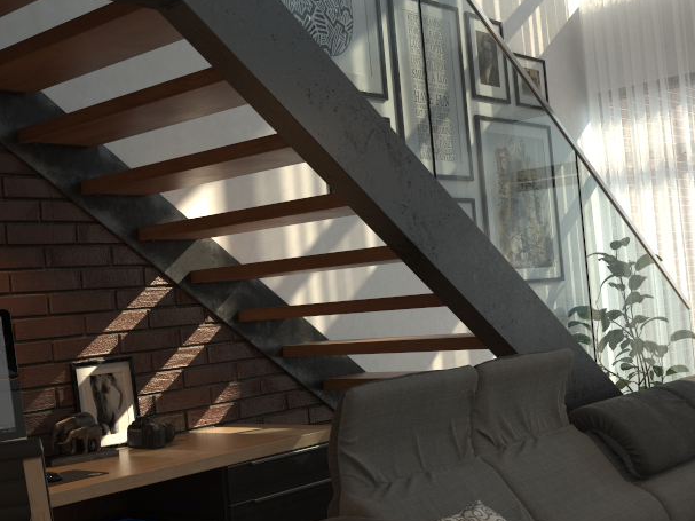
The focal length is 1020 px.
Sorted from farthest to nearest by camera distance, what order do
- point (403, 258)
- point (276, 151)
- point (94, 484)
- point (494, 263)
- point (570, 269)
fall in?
1. point (570, 269)
2. point (494, 263)
3. point (403, 258)
4. point (276, 151)
5. point (94, 484)

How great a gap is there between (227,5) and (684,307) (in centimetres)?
316

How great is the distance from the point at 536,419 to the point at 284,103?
4.75 feet

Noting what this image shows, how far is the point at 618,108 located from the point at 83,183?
4169 mm

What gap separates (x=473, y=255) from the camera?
349 centimetres

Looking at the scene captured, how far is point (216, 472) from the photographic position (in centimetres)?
336

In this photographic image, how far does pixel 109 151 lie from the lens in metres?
3.81

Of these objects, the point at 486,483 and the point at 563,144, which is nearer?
the point at 486,483

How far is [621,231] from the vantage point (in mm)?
4527

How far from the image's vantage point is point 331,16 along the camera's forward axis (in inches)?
121

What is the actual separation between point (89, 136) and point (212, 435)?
1208 millimetres

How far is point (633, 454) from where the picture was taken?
3552 millimetres

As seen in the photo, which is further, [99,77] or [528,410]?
[99,77]

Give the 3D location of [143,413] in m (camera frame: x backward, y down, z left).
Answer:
(-3.84, 0.59, 0.78)

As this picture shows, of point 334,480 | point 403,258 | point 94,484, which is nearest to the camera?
point 334,480

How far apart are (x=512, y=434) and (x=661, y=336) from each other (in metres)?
1.69

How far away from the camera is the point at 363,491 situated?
2738 mm

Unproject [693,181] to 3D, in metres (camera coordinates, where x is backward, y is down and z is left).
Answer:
(-6.44, -0.49, -2.14)

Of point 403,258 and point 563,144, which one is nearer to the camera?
point 403,258

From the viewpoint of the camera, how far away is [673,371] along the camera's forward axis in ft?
15.8

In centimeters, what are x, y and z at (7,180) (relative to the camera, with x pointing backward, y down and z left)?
(-347, -28, 118)

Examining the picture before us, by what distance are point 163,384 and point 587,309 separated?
5.73 feet

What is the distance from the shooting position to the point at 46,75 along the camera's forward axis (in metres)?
3.29
